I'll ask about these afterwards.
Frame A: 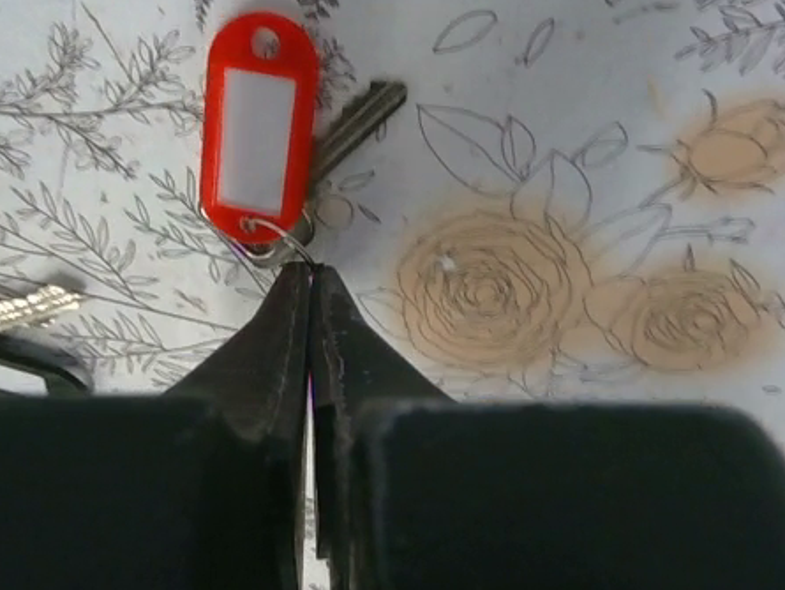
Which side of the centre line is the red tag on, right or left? Left
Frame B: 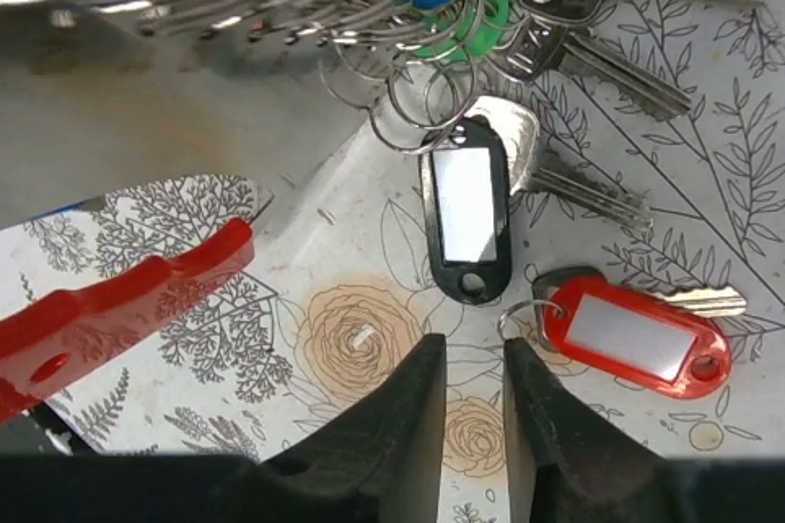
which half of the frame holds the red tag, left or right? Right
